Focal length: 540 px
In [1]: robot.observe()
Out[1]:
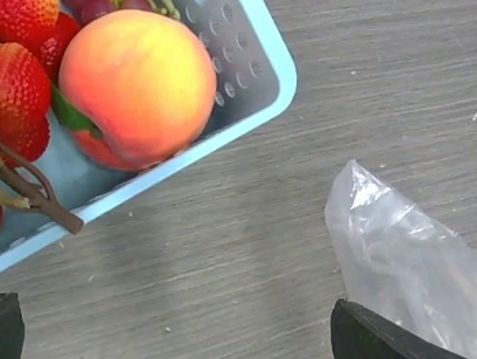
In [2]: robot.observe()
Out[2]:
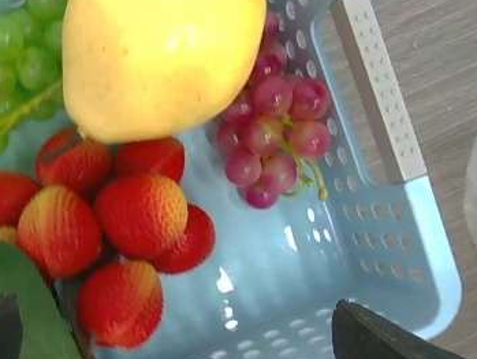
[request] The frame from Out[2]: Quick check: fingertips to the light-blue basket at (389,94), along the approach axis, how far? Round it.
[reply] Roughly 10 cm.
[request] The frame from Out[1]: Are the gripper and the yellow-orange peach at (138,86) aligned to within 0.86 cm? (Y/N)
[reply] N
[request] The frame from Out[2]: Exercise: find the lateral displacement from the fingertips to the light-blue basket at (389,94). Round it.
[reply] Roughly 8 cm to the right for the light-blue basket at (389,94).
